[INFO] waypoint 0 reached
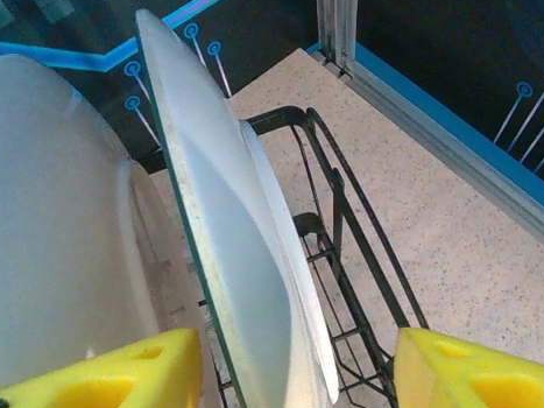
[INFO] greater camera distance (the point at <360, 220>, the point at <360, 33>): the point at <360, 33>
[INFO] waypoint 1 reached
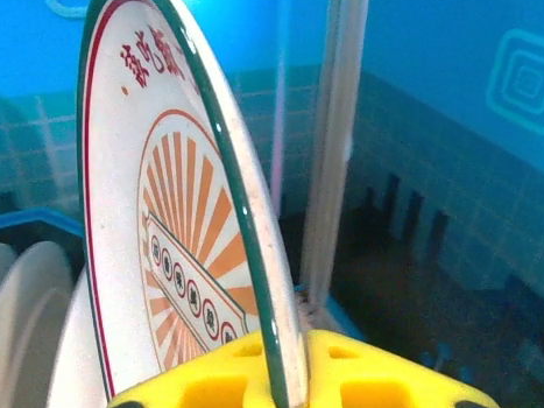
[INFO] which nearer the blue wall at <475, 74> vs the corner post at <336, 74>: the blue wall
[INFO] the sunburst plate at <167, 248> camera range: 0.179 meters
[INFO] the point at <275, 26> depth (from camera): 0.543 meters
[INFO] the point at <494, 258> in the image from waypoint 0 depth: 0.460 meters
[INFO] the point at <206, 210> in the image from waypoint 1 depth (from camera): 0.140 meters
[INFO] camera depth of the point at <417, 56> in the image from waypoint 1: 0.482 meters
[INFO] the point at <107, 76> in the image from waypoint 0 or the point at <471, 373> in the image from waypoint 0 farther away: the point at <107, 76> in the image from waypoint 0
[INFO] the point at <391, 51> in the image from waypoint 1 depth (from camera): 0.518 meters
